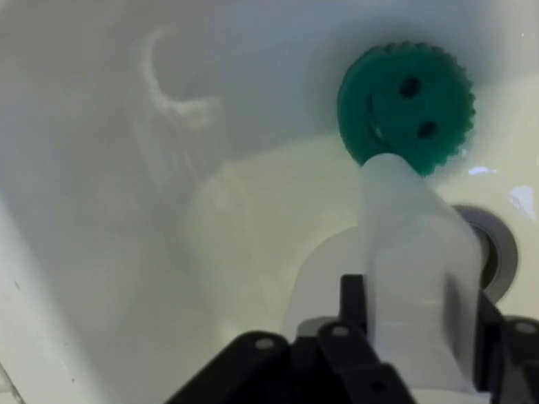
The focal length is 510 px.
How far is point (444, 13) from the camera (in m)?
0.369
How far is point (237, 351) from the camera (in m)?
0.117
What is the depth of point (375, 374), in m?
0.101
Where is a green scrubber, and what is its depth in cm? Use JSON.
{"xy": [404, 93], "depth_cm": 36.2}
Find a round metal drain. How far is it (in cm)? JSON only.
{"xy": [490, 227], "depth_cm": 44.5}
